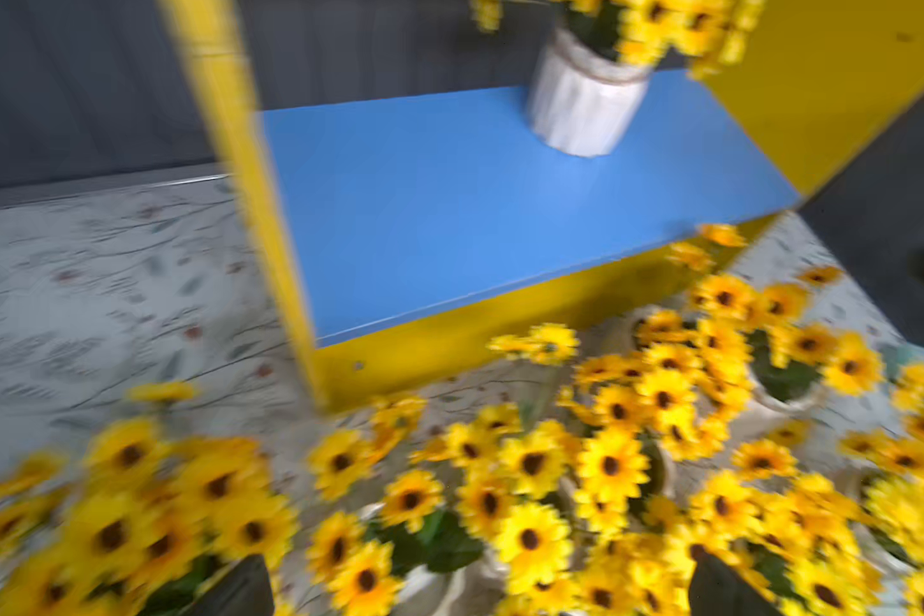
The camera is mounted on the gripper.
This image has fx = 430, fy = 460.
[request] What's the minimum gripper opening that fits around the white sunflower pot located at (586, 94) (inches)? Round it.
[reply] 3
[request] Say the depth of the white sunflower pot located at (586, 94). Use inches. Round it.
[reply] 14
